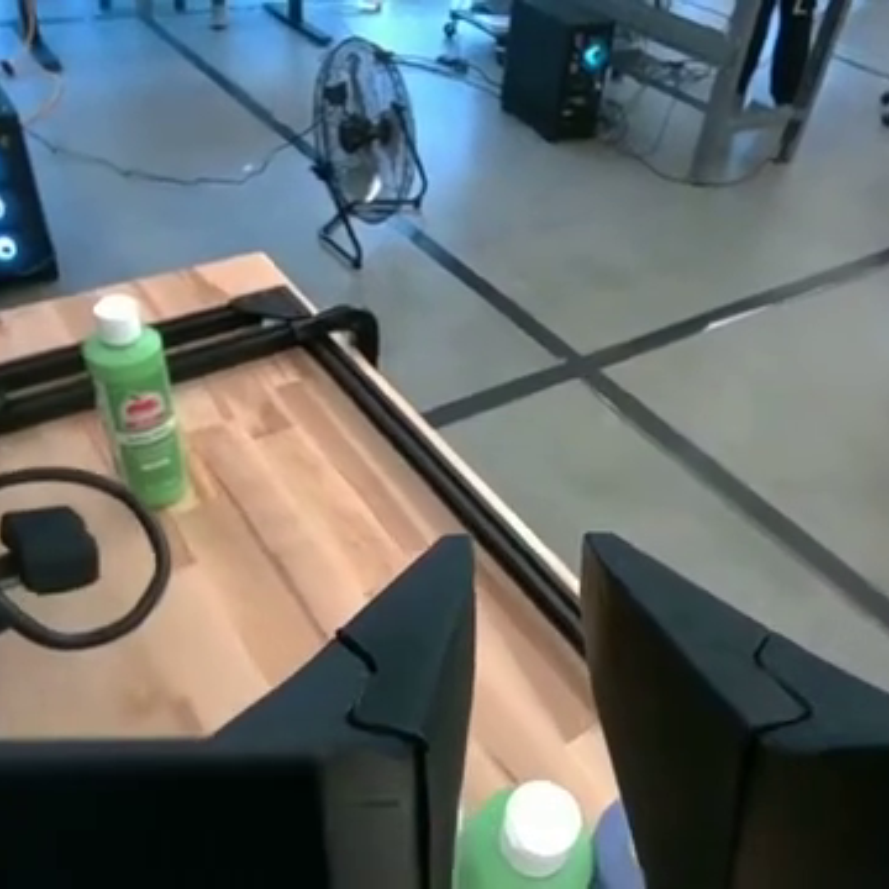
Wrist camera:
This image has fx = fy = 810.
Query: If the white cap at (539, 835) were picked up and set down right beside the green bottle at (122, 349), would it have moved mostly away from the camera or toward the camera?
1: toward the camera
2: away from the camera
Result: 2: away from the camera
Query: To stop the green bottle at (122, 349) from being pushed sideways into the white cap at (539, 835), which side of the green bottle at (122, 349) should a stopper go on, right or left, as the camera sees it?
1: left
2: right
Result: 2: right
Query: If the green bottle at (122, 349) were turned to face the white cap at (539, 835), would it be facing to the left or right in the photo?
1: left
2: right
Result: 2: right
